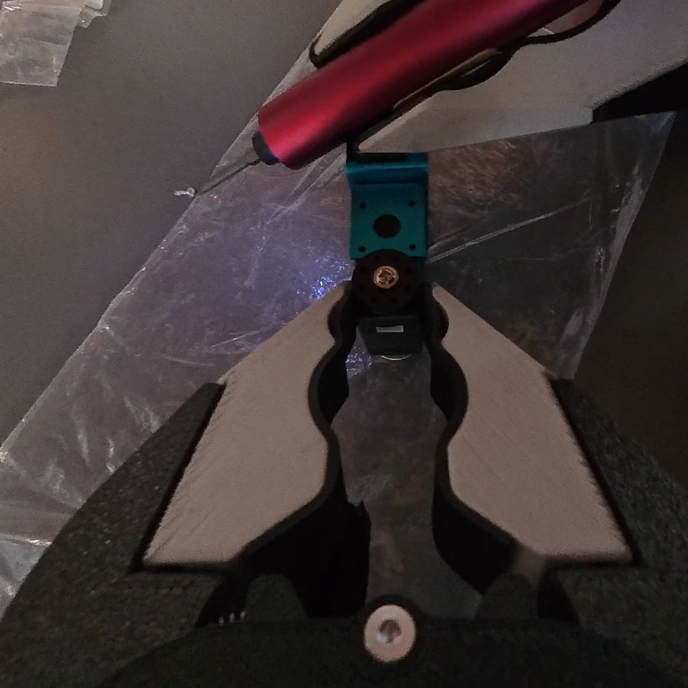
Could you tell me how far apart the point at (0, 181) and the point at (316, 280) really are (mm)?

around 160 millimeters

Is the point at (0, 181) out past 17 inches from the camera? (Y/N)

N

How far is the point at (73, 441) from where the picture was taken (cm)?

around 18.6 centimeters

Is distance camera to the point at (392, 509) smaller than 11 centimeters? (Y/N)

N

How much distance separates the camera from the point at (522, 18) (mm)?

around 104 millimeters

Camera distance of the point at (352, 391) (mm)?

around 174 millimeters

